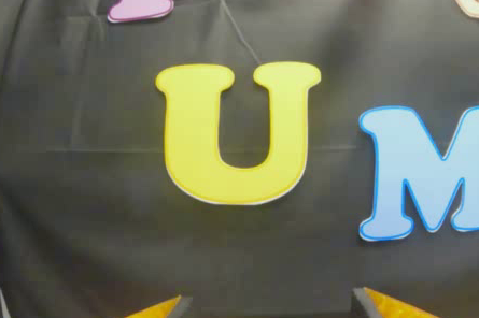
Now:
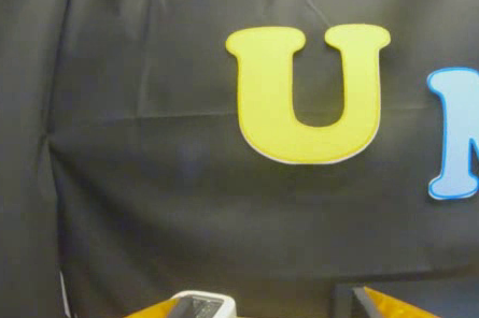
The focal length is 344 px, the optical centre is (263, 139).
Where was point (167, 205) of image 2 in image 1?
[97, 239]
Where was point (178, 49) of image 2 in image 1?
[111, 83]
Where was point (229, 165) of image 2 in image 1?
[160, 201]
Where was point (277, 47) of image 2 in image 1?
[205, 86]
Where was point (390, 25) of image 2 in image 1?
[322, 62]
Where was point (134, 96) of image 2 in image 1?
[68, 128]
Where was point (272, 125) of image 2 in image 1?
[198, 164]
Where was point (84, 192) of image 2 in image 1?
[21, 221]
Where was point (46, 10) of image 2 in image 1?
out of view
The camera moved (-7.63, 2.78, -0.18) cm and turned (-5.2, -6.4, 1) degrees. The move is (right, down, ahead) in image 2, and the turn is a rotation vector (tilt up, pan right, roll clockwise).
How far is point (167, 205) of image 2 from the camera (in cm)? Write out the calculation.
In image 1: (97, 239)
Lens distortion: too large to triangulate
Depth by eye ≈ 76.4 cm
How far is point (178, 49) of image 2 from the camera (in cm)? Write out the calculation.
In image 1: (111, 83)
Lens distortion: too large to triangulate
Depth by eye ≈ 77.8 cm
